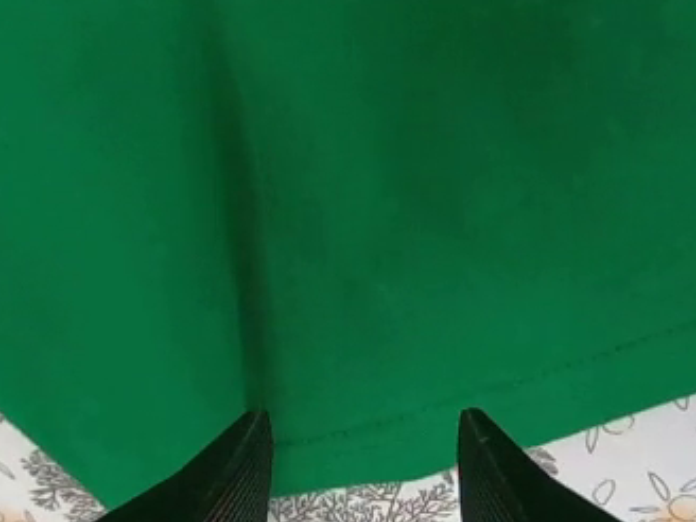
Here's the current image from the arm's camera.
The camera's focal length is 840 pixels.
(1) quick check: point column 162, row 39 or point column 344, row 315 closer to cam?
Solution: The closer one is point column 162, row 39.
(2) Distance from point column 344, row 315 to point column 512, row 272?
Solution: Straight line: 3.9 cm.
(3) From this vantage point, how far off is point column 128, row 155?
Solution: Maybe 17.3 cm.
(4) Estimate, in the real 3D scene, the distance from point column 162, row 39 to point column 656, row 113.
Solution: That's roughly 9.6 cm.
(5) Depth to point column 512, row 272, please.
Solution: Around 18.2 cm.
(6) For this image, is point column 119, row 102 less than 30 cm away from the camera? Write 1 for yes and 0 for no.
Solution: 1
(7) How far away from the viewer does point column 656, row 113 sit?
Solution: 16.3 cm.
